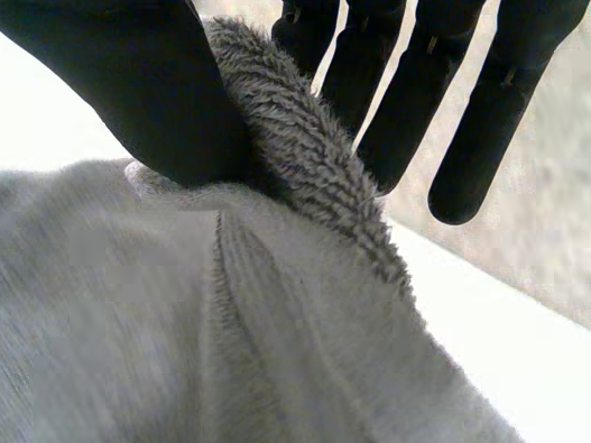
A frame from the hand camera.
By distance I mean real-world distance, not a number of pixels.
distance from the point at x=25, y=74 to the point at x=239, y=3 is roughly 13.6 inches
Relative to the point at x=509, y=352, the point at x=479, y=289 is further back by 4.0 inches.
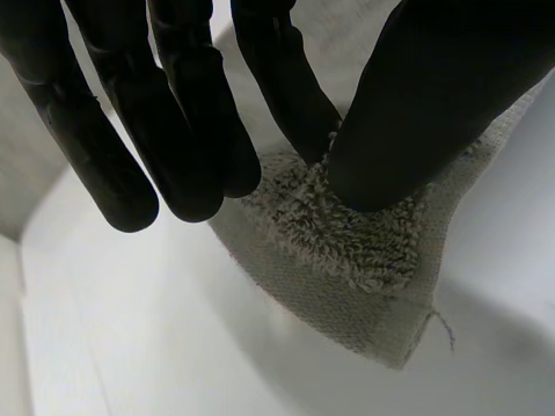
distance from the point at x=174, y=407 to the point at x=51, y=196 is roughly 17.2 inches
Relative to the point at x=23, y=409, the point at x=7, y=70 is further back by 7.6 inches.
